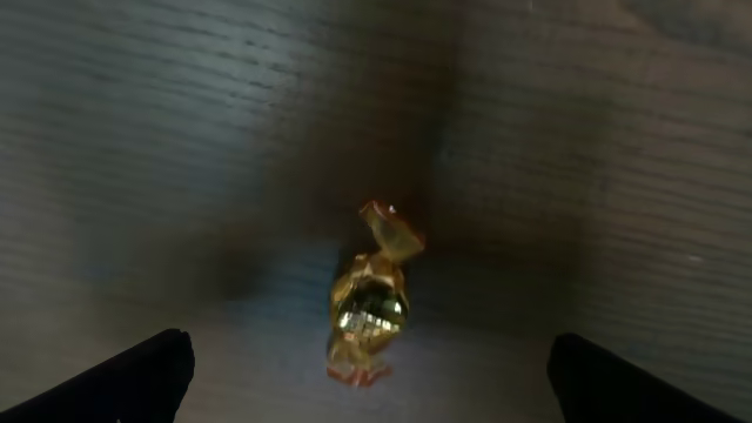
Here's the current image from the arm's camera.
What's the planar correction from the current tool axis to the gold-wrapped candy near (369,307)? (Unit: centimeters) 0.1 centimeters to the left / 0.7 centimeters up
